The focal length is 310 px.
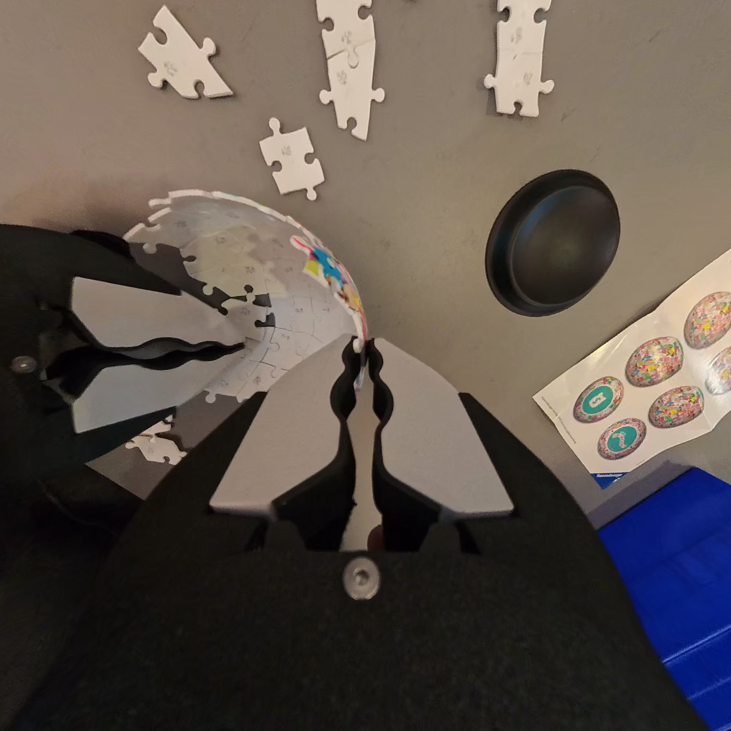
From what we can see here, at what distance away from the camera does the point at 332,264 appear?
0.128 m

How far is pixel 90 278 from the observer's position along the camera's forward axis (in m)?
0.116

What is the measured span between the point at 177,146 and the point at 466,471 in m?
0.211

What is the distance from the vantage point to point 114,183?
168mm

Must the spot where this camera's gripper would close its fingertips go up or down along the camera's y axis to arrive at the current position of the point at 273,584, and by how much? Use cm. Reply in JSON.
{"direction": "down", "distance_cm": 4.5}

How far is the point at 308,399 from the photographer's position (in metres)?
0.091

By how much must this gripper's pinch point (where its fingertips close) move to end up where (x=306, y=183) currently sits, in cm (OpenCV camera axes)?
(-3.3, -9.4, 3.3)

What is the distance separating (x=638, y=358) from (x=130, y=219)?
371 millimetres

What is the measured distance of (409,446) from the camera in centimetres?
7.7

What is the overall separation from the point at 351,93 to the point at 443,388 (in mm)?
168

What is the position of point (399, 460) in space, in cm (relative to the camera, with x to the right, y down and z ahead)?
(0.8, 2.3, 7.3)

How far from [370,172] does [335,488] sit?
0.179 m

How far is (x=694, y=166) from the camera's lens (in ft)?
0.644

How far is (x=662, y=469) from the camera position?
0.303 metres

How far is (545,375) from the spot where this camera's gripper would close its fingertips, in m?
0.180

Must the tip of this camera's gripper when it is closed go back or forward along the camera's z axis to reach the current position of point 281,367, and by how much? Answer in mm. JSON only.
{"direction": "forward", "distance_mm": 62}

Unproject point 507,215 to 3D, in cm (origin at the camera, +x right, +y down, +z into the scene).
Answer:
(8.9, -9.4, 19.2)

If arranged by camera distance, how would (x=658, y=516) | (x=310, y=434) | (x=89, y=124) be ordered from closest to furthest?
(x=310, y=434) → (x=89, y=124) → (x=658, y=516)

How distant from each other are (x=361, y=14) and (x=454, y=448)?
21.1 cm

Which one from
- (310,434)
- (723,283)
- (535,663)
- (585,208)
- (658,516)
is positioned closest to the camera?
(535,663)

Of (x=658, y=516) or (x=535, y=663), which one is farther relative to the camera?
(x=658, y=516)

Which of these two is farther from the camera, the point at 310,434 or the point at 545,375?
the point at 545,375

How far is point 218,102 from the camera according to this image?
0.160 m

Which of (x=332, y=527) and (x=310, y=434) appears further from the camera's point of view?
(x=332, y=527)

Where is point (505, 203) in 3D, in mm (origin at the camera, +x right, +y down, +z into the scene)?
(88, -103, 194)

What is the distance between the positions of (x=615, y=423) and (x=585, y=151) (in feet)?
0.724

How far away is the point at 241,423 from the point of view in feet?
0.271
